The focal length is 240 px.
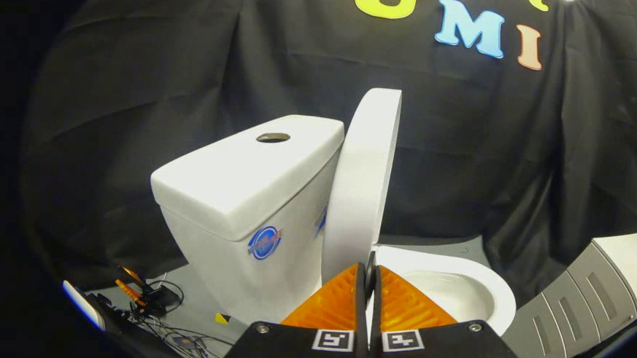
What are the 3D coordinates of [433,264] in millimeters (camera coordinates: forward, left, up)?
(441, -234, -216)

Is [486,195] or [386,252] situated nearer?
[386,252]

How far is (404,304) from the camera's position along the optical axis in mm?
93

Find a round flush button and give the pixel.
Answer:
(273, 137)

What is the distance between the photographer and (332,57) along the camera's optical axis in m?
0.918

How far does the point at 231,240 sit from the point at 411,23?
1.170 metres

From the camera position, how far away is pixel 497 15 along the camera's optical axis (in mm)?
689

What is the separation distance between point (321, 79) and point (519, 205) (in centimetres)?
129.6

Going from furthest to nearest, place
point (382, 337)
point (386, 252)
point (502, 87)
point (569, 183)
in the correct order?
point (502, 87)
point (569, 183)
point (386, 252)
point (382, 337)

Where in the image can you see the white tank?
(243, 188)

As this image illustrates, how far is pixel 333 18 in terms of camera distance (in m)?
0.846

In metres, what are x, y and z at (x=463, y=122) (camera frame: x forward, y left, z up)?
(0.948, -0.674, 0.311)

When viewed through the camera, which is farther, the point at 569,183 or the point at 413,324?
the point at 569,183

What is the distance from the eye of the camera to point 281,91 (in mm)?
1002

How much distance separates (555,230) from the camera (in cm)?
71.8

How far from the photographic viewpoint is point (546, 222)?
78.5 cm

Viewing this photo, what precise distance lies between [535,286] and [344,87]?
1.488m

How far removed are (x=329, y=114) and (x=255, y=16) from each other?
69.0cm

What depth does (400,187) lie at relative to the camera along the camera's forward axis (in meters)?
1.118
